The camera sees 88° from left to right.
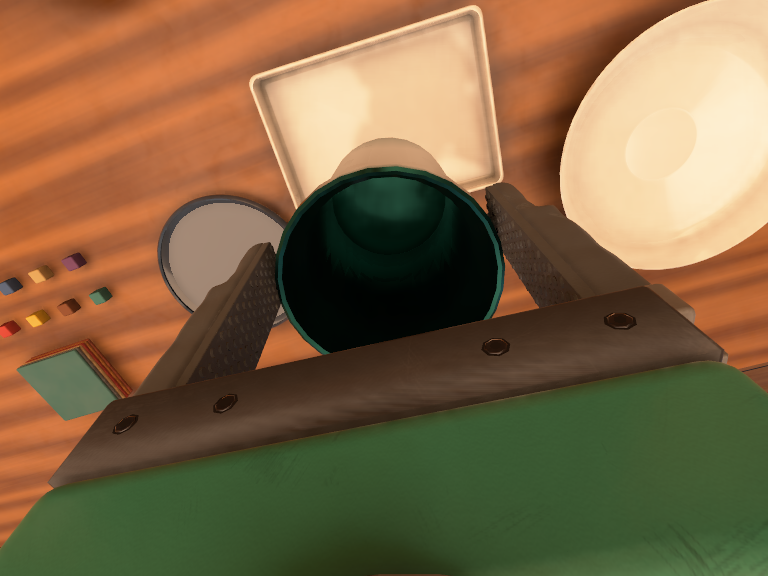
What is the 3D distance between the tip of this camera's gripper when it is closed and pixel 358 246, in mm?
126

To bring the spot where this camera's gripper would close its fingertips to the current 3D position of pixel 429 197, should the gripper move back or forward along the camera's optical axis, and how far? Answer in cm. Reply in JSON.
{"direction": "forward", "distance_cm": 10.8}

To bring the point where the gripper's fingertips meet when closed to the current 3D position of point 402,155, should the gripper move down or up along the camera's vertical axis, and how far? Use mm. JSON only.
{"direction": "up", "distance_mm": 47}

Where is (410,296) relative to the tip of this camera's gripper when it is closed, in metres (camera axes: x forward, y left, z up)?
(0.062, -0.018, -0.028)

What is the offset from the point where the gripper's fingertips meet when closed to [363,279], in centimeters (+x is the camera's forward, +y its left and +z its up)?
(8.1, 1.2, -1.7)

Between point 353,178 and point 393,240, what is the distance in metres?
0.157

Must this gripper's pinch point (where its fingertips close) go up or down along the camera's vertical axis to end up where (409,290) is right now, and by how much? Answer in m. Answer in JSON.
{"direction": "down", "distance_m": 0.025}

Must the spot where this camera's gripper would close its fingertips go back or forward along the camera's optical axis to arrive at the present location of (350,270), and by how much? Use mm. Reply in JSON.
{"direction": "forward", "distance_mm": 81}

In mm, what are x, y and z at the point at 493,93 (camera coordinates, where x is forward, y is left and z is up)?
(398, -110, 196)

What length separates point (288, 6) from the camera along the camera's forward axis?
367 mm

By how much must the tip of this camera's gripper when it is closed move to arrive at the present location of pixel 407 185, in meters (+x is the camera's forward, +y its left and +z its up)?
(0.104, -0.019, 0.052)

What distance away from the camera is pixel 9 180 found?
1.459 feet

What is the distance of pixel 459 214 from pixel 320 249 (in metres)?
0.083

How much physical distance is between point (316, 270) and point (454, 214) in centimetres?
9.6

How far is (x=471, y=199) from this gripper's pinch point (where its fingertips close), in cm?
4.7

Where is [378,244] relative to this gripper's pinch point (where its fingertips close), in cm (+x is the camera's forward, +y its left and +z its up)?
(12.5, 0.3, 1.1)

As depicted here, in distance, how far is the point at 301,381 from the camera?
0.074 meters

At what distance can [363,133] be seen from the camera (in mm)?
413

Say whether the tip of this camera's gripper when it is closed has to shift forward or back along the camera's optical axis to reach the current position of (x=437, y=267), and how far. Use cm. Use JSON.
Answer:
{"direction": "forward", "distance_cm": 7.2}

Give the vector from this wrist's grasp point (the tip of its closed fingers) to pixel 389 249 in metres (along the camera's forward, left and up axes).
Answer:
(0.127, -0.006, 0.007)
